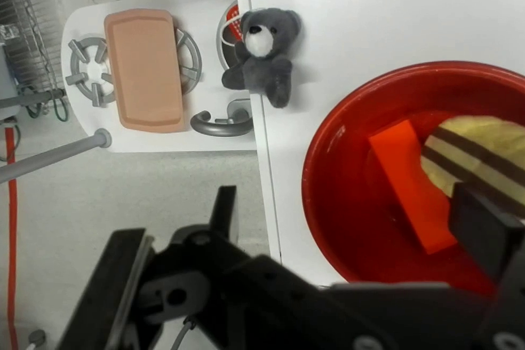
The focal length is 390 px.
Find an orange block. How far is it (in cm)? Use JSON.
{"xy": [414, 188], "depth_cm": 25.8}
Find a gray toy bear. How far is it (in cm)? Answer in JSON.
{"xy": [262, 72], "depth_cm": 25.7}
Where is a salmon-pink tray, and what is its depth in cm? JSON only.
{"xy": [148, 72], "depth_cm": 72.2}
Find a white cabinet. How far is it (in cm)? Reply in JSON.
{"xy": [414, 14], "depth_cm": 24.9}
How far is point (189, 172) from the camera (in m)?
1.30
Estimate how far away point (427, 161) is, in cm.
24.6
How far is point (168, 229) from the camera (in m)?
1.40
